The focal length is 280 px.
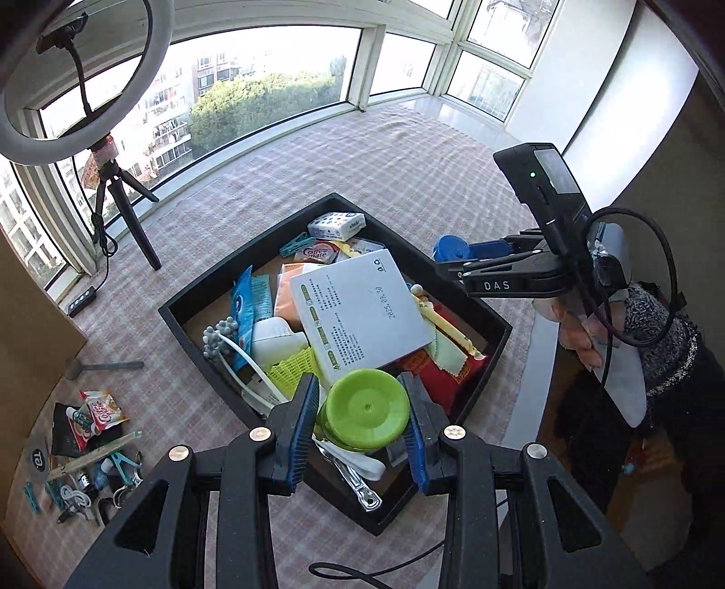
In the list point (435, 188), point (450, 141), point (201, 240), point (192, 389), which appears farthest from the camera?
point (450, 141)

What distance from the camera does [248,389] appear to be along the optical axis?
0.268m

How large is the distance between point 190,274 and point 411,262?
1.018ft

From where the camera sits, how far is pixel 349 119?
2.178 ft

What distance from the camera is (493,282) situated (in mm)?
168

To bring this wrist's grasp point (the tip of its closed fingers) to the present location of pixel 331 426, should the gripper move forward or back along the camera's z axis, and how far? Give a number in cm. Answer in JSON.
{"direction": "back", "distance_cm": 3.6}

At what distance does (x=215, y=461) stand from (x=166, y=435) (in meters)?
0.244

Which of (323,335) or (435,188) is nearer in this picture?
(323,335)

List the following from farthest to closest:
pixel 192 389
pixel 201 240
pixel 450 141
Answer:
pixel 450 141, pixel 201 240, pixel 192 389

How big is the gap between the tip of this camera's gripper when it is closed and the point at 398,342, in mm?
152

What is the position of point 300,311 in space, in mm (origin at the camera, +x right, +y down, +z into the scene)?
(-59, 7, 269)

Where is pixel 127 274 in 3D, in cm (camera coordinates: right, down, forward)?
(-34.6, -4.5, 30.2)

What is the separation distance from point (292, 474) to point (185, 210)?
46.9 cm

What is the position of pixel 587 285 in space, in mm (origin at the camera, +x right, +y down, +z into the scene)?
(143, -12, 132)

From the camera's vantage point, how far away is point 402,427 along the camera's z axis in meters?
0.091

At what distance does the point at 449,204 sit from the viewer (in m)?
0.521

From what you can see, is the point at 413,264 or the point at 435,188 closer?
the point at 413,264

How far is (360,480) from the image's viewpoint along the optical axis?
223 millimetres

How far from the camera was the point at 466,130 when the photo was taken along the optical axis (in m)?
0.817

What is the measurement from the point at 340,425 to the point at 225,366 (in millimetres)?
231

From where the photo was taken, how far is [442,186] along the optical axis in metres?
0.552

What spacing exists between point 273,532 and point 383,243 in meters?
0.391

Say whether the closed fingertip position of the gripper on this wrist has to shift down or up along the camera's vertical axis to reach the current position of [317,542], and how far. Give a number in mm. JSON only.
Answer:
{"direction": "down", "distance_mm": 203}

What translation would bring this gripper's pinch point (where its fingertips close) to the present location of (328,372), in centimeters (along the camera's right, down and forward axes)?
(-3.0, 2.9, 12.4)

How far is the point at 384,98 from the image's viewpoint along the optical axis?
791 mm

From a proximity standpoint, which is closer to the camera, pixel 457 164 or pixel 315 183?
pixel 315 183

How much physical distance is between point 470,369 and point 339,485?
0.195 meters
